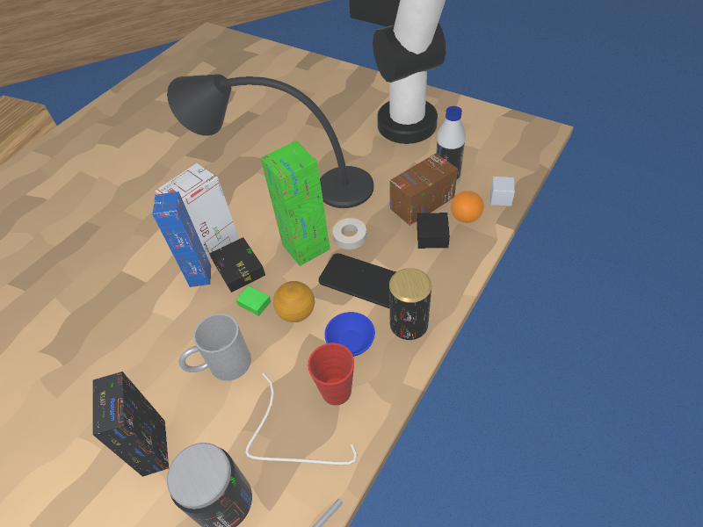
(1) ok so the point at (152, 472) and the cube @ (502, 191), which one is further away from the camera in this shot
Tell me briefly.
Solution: The cube @ (502, 191) is the farther one.
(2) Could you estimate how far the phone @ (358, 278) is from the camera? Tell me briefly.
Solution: I'd say 991 mm.
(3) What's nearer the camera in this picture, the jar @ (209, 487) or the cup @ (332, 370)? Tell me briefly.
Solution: I'd say the jar.
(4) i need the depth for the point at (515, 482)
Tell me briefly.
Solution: Depth: 1656 mm.
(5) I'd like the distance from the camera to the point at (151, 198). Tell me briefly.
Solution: Close to 1172 mm.
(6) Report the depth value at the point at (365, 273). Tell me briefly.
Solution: Somewhere near 997 mm.
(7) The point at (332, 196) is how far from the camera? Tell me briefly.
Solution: About 1115 mm.
